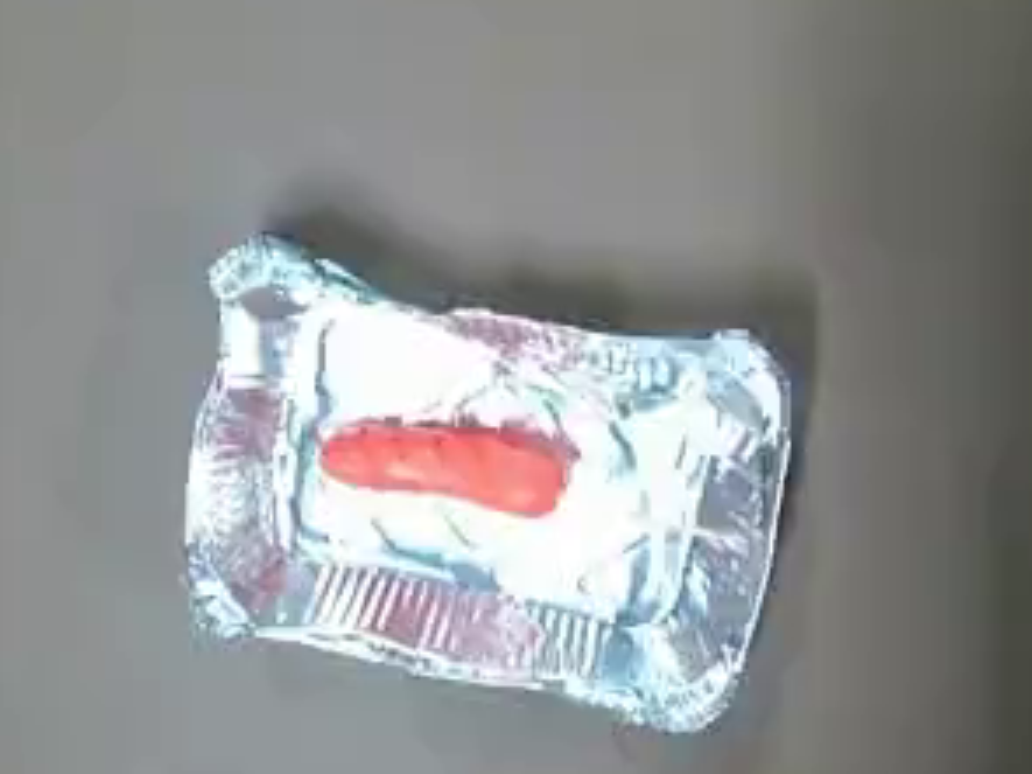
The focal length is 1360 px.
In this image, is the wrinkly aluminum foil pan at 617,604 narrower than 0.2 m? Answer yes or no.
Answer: yes
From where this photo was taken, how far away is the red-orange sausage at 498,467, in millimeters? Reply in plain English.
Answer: The red-orange sausage at 498,467 has a depth from the camera of 530 mm.
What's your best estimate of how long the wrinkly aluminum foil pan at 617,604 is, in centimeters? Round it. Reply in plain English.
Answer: Along its longest axis, the wrinkly aluminum foil pan at 617,604 measures 22 cm.
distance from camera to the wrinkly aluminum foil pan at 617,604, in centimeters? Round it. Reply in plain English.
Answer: The estimated depth of the wrinkly aluminum foil pan at 617,604 from the camera is 55 cm.
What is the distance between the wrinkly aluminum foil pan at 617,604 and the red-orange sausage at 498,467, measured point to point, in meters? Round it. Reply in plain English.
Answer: Taking depth into account, the wrinkly aluminum foil pan at 617,604 and the red-orange sausage at 498,467 are 0.07 m apart.
